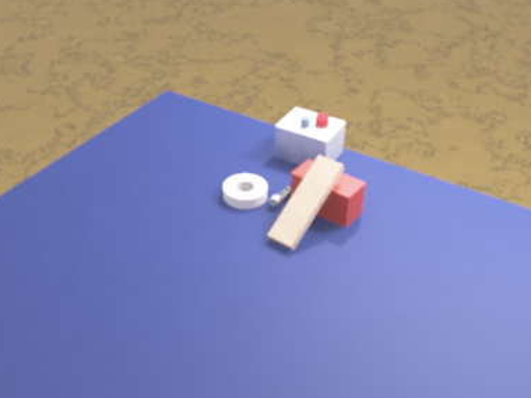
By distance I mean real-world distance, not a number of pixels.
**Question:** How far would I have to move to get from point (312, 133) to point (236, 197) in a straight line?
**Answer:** 18.3 cm.

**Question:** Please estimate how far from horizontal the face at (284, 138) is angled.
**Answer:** 90 deg.

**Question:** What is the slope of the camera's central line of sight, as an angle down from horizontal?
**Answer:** 36 deg.

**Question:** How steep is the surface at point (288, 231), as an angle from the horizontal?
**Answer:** 31 deg.

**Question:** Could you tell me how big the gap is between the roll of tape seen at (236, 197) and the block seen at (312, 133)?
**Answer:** 9.3 cm.

